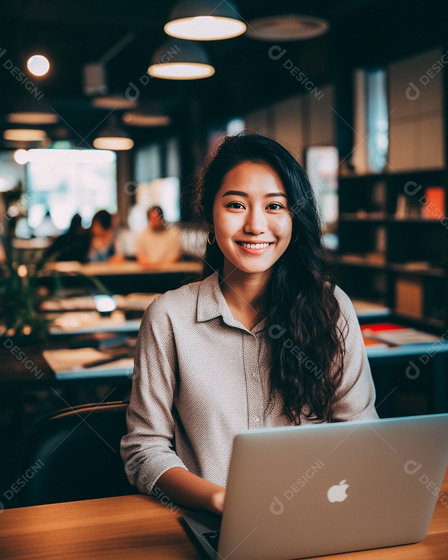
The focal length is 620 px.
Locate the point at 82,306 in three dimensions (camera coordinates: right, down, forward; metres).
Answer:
(-0.94, 0.18, 4.11)

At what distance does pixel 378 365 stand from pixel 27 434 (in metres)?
1.91

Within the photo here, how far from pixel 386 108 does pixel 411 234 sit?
1.15 m

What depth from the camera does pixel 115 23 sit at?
7219mm

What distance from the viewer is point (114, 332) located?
3.32 metres

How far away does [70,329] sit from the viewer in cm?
339

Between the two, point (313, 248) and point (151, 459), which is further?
point (313, 248)

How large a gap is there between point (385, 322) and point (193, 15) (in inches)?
79.7

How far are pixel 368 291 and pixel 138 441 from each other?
4.91 meters

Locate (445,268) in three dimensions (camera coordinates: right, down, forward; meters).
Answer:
(1.65, -0.09, 4.63)

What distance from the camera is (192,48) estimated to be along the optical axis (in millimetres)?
3783

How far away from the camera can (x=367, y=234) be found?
6.11 metres

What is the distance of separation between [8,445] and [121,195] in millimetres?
12868

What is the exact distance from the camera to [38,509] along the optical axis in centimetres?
123

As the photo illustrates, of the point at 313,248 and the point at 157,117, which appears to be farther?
the point at 157,117

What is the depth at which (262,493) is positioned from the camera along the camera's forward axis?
94 cm

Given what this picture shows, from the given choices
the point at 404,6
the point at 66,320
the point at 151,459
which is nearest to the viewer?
the point at 151,459

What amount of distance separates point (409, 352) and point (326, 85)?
4191 mm

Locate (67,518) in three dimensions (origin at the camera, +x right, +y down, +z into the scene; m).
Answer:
(-0.30, 0.45, 1.18)

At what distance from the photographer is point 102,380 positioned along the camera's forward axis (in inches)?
98.7

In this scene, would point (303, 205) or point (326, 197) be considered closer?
point (303, 205)

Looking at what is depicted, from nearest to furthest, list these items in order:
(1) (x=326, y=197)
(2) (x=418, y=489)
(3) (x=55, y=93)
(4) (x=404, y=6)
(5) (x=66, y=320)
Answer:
1. (2) (x=418, y=489)
2. (5) (x=66, y=320)
3. (4) (x=404, y=6)
4. (1) (x=326, y=197)
5. (3) (x=55, y=93)

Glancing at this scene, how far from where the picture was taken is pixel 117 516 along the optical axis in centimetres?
119
